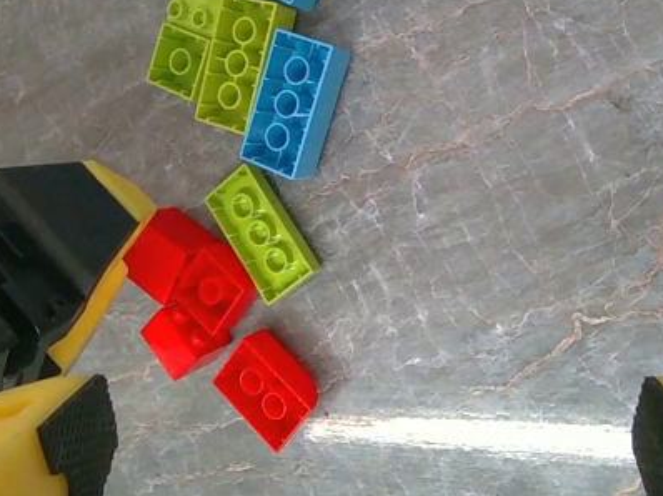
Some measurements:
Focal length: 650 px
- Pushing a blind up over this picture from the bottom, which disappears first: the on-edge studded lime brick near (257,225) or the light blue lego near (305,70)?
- The on-edge studded lime brick
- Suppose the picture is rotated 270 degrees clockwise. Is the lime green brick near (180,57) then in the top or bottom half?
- Bottom
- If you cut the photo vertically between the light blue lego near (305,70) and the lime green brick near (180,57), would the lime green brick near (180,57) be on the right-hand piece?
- No
